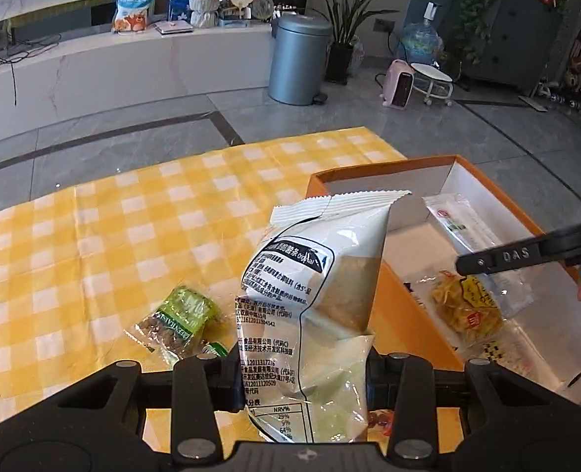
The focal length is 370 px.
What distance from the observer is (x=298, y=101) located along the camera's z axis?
5.281ft

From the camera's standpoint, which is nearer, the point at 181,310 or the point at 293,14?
the point at 181,310

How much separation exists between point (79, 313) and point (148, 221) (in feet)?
0.46

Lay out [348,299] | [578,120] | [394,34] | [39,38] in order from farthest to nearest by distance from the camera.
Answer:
[578,120] → [394,34] → [39,38] → [348,299]

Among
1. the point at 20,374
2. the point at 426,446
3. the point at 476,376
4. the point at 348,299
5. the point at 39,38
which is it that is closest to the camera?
the point at 426,446

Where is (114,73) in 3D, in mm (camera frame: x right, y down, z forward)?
(-726, -671, 1296)

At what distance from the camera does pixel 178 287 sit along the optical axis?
1.060 ft

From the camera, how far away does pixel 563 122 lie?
259.5 centimetres

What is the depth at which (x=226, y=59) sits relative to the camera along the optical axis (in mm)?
1514

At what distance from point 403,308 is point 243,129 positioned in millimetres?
1260

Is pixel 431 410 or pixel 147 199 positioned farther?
pixel 147 199

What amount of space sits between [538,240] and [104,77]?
156.9 cm

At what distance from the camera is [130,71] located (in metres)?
1.33

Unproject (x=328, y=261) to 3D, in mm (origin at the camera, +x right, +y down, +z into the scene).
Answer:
(11, 7, 103)

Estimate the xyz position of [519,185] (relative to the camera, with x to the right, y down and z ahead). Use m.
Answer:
(1.060, -0.248, 1.471)

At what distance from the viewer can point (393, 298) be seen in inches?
10.10

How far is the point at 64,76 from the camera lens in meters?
1.18

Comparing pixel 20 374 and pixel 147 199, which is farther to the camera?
pixel 147 199

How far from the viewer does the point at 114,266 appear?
35.7 cm

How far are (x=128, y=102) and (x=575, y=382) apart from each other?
167.6cm

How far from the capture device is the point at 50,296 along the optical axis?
0.32 m

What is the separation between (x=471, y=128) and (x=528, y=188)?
535mm

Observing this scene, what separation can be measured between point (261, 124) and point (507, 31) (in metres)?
2.09
